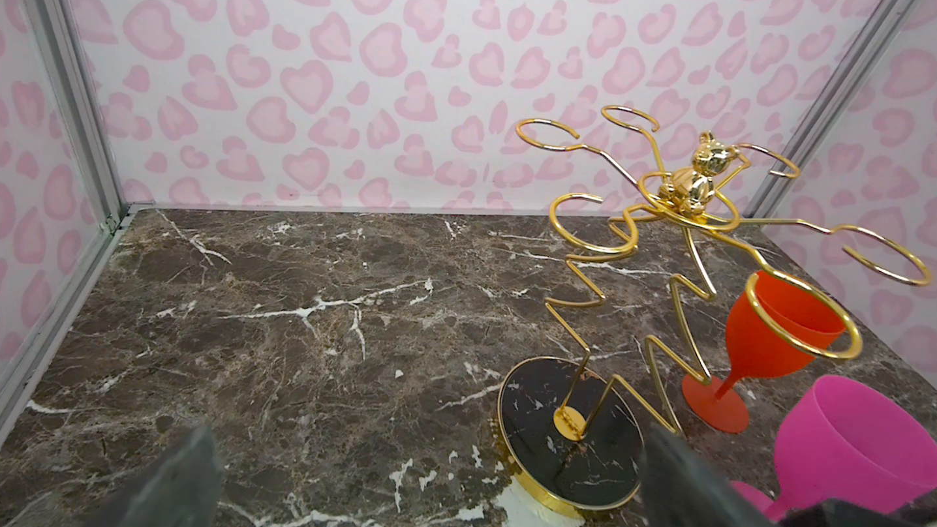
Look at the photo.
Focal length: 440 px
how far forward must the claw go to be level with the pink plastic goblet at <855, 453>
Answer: 14.2 centimeters.
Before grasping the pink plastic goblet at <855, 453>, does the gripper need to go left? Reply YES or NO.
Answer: NO.
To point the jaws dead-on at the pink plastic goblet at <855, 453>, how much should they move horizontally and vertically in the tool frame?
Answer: 31.6 centimeters right; 20.7 centimeters down.
